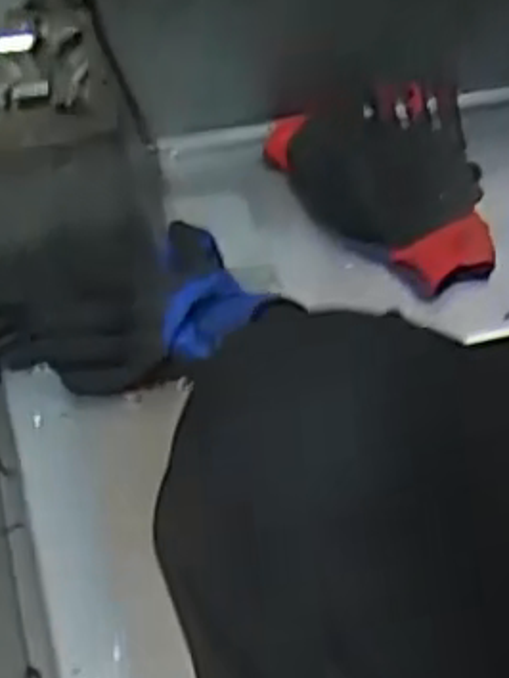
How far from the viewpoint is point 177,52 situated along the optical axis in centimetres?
101.9

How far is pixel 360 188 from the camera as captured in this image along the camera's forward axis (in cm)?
102.7

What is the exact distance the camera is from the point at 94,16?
95.6cm

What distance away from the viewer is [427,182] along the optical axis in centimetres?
103.4

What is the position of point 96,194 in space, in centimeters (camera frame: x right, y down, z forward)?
(-12.3, -11.1, 88.0)

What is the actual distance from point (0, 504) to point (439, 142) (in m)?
0.531

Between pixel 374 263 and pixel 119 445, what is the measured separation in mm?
285

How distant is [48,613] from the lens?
0.819m

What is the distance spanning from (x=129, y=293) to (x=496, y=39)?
1.603 ft

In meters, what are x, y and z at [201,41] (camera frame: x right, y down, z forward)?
(-0.046, -0.264, 1.022)

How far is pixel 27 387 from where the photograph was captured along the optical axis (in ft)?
3.043

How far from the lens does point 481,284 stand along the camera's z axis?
1.012 metres

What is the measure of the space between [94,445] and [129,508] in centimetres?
6.3

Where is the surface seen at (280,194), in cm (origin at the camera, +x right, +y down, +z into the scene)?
(2.5, -13.2, 103.0)

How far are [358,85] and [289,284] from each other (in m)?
0.240

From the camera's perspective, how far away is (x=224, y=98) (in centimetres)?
107.2

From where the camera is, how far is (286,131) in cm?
109.5

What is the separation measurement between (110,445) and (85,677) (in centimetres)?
21.7
